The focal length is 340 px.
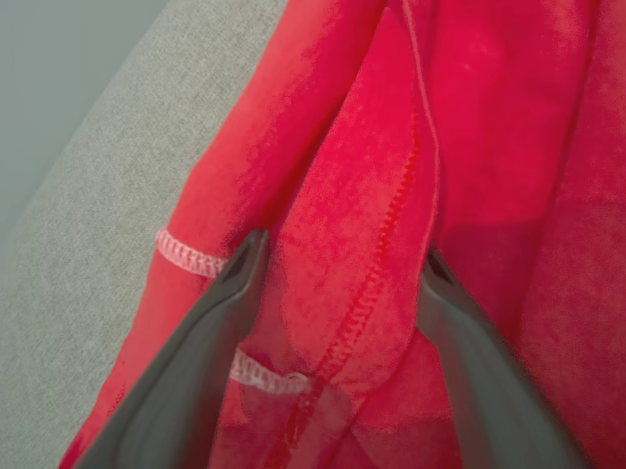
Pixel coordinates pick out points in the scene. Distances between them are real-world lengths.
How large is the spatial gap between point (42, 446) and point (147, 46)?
240mm

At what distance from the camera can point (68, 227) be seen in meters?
0.201

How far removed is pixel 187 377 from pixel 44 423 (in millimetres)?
184

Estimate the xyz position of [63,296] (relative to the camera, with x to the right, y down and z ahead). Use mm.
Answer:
(-141, 35, 190)

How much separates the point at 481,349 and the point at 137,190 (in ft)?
0.569

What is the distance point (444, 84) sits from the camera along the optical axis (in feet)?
0.334

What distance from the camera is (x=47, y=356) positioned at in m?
0.188

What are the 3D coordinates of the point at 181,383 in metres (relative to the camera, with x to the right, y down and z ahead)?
(-0.025, 0.028, 0.065)

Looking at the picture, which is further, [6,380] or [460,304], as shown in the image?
[6,380]

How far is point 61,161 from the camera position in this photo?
0.747ft

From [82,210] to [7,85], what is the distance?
34.6 centimetres

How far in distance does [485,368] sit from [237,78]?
6.02 inches

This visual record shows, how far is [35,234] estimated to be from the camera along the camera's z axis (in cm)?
21.8

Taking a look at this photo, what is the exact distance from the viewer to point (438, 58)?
0.102 m

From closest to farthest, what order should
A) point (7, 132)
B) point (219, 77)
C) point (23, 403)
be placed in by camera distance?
point (219, 77), point (23, 403), point (7, 132)

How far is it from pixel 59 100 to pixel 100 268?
35.2 centimetres

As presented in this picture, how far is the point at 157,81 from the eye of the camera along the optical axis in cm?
18.9

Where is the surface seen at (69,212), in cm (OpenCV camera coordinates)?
(-14.9, -1.3, 20.4)

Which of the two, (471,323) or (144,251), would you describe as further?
(144,251)

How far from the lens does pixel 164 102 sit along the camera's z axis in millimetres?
181

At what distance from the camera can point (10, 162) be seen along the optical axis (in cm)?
43.2

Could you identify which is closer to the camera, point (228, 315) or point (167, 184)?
point (228, 315)

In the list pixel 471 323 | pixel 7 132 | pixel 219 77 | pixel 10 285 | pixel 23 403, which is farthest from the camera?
pixel 7 132
